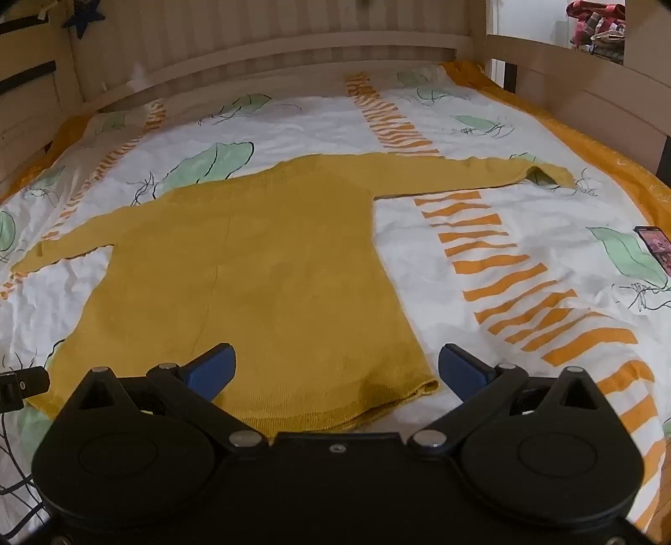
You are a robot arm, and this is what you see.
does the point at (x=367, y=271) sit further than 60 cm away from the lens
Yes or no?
no

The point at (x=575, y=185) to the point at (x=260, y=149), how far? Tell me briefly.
Approximately 59 cm.

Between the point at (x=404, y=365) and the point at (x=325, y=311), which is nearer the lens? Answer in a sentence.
The point at (x=404, y=365) is closer to the camera.

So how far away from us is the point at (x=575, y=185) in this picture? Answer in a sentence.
It's 39 cm away.

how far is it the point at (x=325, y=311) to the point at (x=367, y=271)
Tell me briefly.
Straight line: 6 cm.

